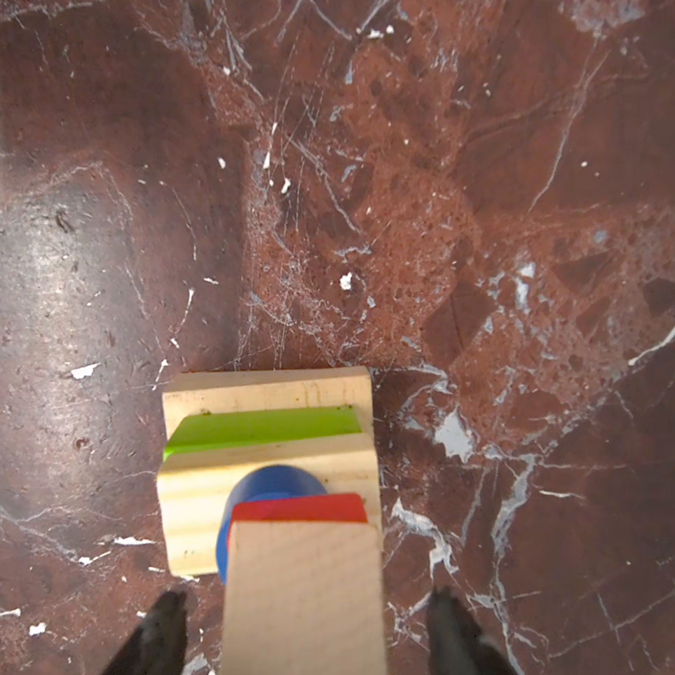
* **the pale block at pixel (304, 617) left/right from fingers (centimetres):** 0.2 to the right
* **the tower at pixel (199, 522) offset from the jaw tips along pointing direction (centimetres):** 3.3
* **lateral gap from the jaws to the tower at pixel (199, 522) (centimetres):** 2.6 to the left
